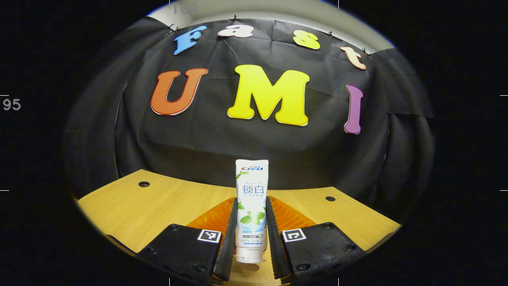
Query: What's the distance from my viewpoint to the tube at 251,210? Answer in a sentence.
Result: Seen from the camera, the tube at 251,210 lies at a depth of 109 millimeters.
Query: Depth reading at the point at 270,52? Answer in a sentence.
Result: The point at 270,52 appears at a camera distance of 455 millimeters.
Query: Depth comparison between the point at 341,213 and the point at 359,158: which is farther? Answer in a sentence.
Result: Between the point at 359,158 and the point at 341,213, the one that lies farther from the camera is the point at 359,158.
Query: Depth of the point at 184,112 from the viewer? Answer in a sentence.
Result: From the lens, the point at 184,112 is about 461 millimeters away.
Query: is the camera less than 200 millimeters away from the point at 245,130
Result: nope
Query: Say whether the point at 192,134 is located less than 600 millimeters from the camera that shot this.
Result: yep
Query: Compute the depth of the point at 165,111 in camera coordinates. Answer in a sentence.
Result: The estimated depth of the point at 165,111 from the camera is 453 millimeters.
